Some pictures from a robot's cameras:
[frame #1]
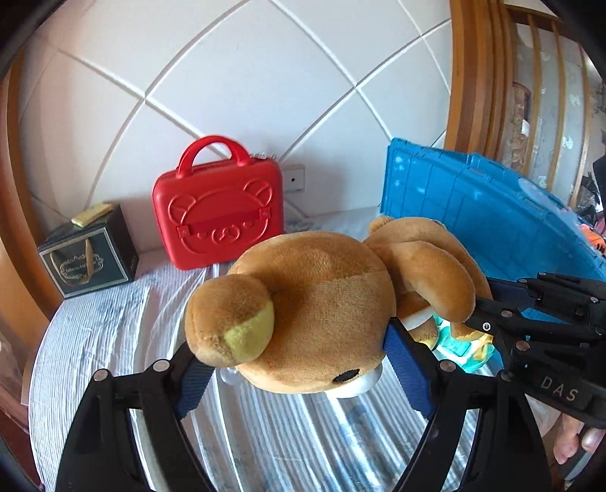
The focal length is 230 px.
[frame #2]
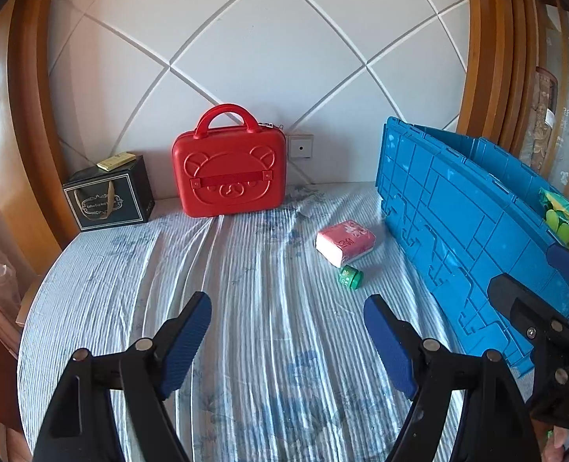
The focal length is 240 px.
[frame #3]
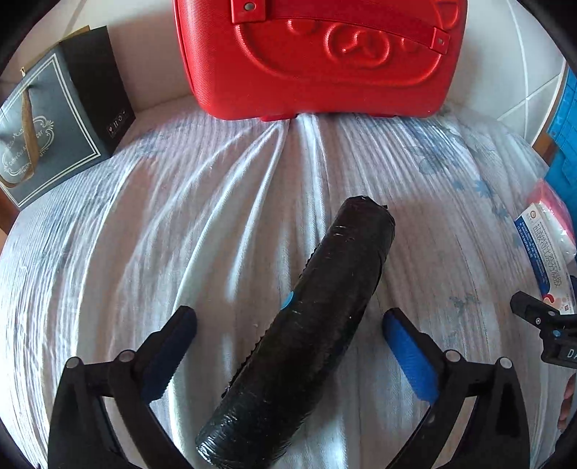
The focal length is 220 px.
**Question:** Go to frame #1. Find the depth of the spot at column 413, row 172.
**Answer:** 16 inches

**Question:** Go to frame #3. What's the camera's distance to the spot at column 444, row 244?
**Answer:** 5 inches

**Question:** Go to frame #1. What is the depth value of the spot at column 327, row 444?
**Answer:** 9 inches

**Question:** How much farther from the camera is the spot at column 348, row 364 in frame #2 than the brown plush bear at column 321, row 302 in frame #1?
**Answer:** 10 inches

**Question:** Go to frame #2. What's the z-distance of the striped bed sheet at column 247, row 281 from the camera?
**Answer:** 19 inches

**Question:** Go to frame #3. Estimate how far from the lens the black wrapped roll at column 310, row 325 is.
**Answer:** 3 inches

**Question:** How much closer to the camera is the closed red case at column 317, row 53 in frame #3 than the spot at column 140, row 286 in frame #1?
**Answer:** 13 inches

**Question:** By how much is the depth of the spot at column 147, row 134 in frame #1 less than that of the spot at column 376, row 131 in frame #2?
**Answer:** 12 inches

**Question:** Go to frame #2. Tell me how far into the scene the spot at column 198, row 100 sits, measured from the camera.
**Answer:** 23 inches

